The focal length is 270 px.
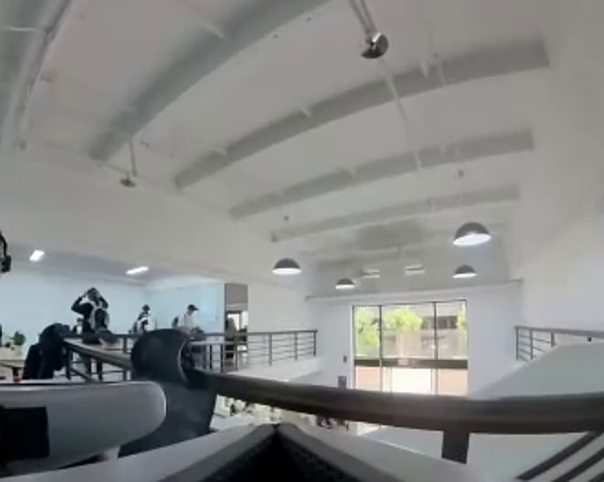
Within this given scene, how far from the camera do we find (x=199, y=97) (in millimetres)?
2915

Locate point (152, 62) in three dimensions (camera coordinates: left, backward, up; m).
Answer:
(1.406, -2.317, 1.802)

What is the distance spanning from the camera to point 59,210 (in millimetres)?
3015

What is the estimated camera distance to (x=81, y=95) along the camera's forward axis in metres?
2.390

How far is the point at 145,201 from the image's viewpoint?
4.153 metres

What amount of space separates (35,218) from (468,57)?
17.690 ft

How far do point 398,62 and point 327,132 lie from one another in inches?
50.04

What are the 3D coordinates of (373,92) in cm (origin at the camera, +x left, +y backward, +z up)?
(-81.3, -300.8, 169.6)

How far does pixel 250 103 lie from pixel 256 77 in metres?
0.405

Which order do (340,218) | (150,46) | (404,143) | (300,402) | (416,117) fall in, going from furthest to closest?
1. (340,218)
2. (404,143)
3. (416,117)
4. (150,46)
5. (300,402)

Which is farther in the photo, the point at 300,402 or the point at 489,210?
the point at 489,210

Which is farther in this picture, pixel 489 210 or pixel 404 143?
pixel 489 210

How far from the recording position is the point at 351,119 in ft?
11.182

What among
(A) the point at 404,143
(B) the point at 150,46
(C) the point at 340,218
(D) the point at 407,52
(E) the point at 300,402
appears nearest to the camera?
(E) the point at 300,402

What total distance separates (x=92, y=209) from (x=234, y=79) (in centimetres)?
270.0

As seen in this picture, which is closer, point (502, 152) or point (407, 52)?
point (407, 52)

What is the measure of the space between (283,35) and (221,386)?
2597 millimetres

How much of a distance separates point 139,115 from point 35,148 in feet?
5.150

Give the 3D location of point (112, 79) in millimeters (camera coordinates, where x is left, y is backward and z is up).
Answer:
(1894, -2347, 1753)

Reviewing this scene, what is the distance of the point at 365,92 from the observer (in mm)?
3048

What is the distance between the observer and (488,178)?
4220 millimetres

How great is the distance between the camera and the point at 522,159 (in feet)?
11.965

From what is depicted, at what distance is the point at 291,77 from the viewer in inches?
111.09
